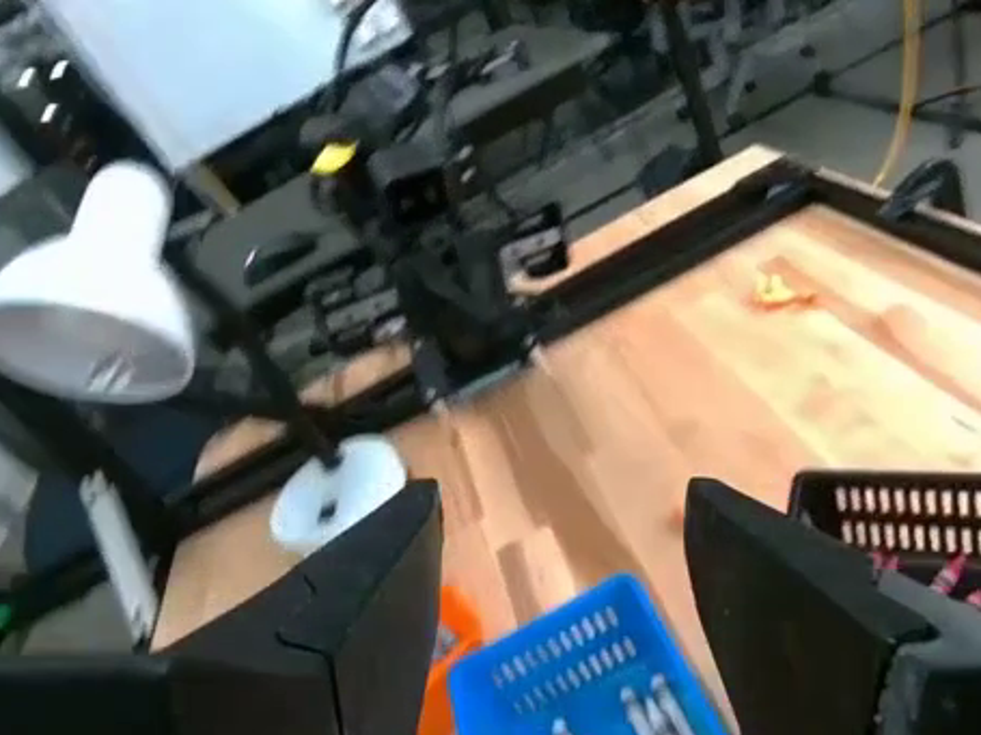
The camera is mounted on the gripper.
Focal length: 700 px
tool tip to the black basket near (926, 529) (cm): 32.3
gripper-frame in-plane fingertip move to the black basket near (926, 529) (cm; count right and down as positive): [20.3, 13.6]
